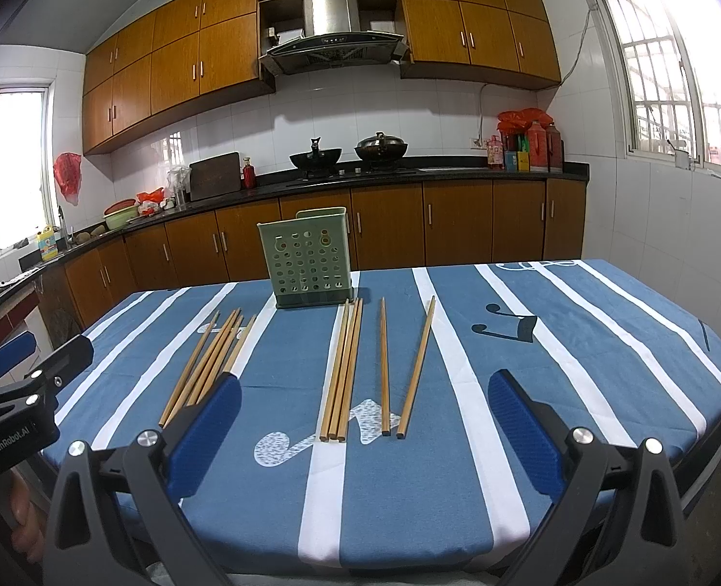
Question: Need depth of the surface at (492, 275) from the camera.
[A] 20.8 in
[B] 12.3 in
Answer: A

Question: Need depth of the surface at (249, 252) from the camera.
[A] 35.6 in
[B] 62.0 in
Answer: B

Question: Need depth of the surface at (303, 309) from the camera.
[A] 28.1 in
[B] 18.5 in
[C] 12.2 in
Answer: B

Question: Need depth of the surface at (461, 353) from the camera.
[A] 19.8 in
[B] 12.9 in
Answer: B

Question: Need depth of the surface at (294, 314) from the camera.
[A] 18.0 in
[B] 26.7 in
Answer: A

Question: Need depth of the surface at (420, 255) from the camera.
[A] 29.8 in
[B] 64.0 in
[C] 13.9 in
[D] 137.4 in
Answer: B

